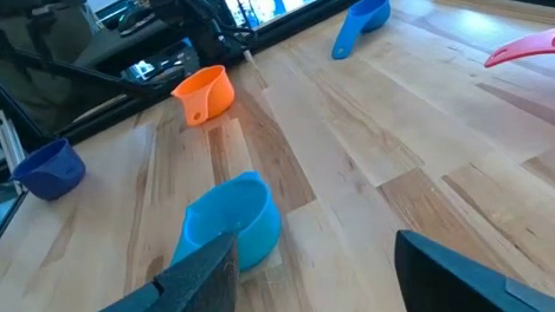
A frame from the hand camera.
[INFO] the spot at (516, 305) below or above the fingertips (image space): Below
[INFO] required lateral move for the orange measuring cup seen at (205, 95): Left
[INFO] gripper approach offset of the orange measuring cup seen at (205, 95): 40.2 cm
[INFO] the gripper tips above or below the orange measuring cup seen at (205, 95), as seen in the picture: Below
